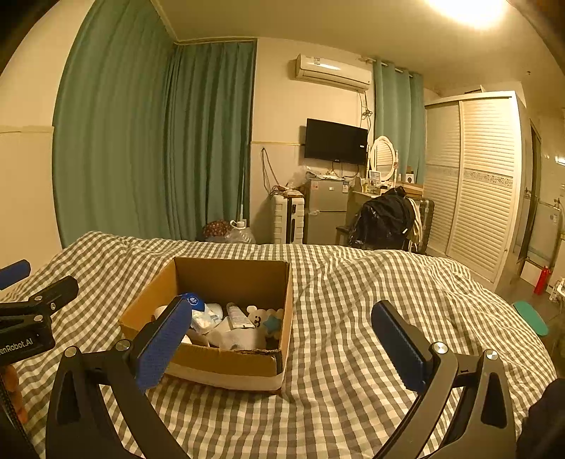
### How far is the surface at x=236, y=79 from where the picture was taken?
186.3cm

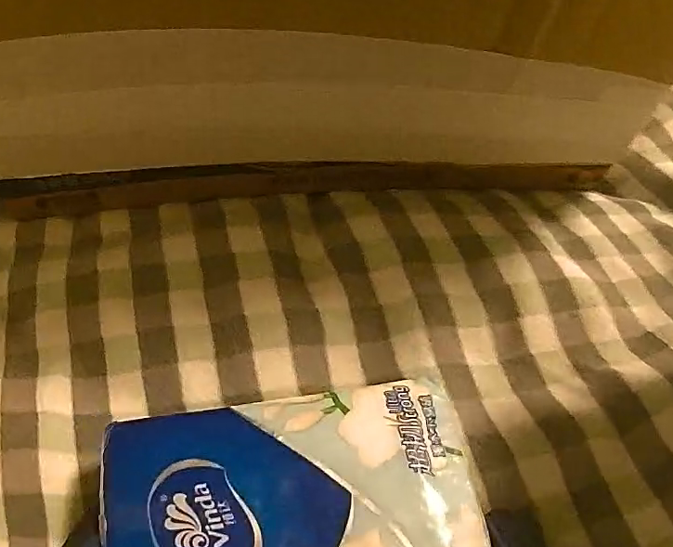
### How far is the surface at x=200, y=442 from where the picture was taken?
10.2cm

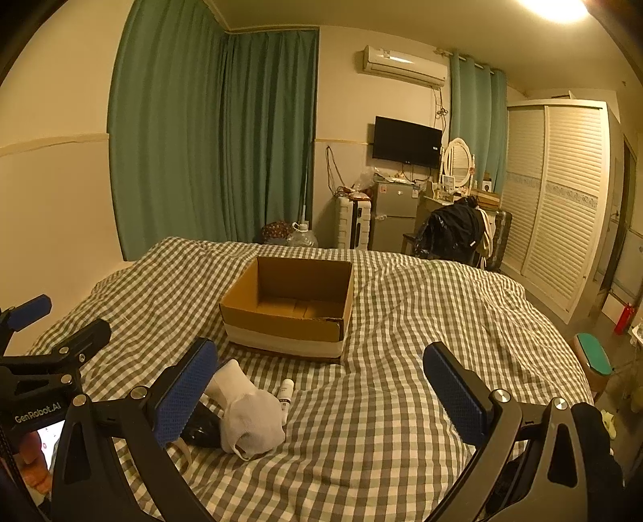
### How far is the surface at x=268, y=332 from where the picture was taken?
39.8cm

